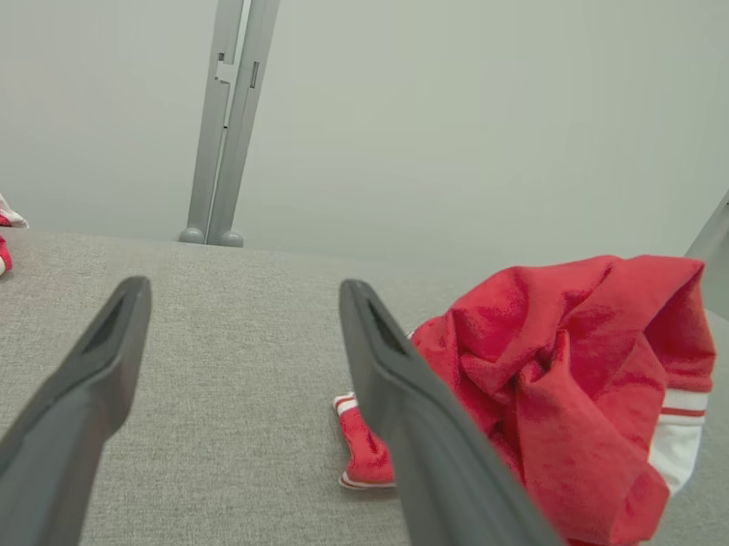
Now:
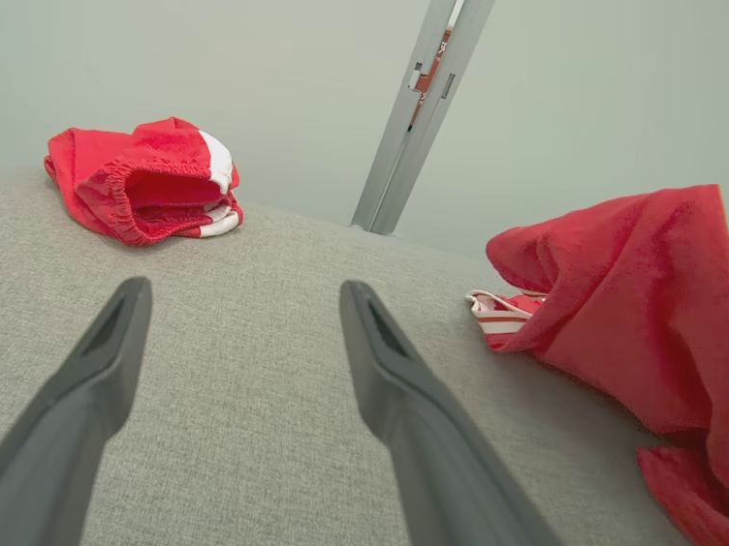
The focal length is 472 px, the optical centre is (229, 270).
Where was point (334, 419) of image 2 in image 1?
[105, 522]
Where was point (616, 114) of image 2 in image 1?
[412, 89]
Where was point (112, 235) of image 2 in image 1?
out of view
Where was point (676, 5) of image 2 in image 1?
out of view
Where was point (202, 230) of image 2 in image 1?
out of view
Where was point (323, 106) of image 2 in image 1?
[130, 108]
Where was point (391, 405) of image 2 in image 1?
on the gripper
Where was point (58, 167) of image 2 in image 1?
out of view
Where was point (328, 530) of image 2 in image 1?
out of view
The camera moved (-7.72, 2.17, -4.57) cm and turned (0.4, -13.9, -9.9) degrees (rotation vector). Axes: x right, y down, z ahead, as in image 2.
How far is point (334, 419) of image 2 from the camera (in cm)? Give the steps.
Same point in image 1: (105, 522)
Lens distortion: small
With the camera's turn undone = (105, 522) rotated by (-0.4, 13.9, 9.9) degrees = (182, 501)
Disparity in x = 182 − 334 = -152 px
Pixels from centre = 182 − 229 = -47 px
Depth = (focal length × move right − pixels from centre × move ahead) / disparity = (472 × (-7.72) − (-47) × (-4.57)) / (-152) = (-3643.84 − 214.79) / (-152) = -3858.63 / (-152) = 25.4 cm
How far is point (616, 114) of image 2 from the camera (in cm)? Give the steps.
Same point in image 1: (412, 89)
Lens distortion: too large to triangulate
Estimated depth ≈ 64.3 cm
